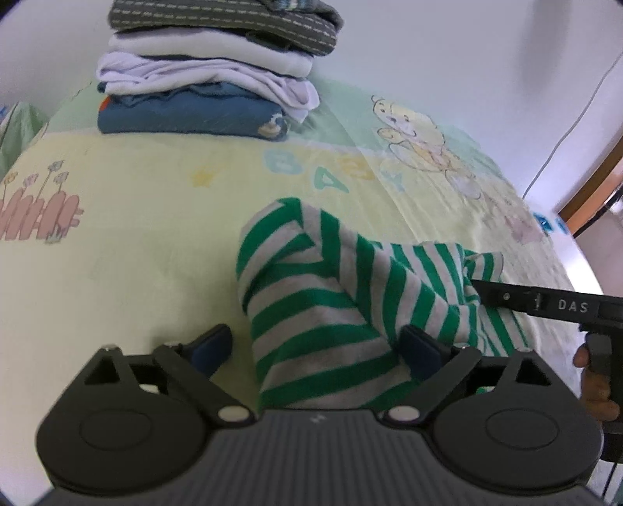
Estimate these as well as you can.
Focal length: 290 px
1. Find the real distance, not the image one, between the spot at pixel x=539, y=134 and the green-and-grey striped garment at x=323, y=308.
36.3 in
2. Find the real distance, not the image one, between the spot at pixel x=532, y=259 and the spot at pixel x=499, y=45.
18.8 in
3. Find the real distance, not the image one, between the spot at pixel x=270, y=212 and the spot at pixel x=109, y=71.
9.2 in
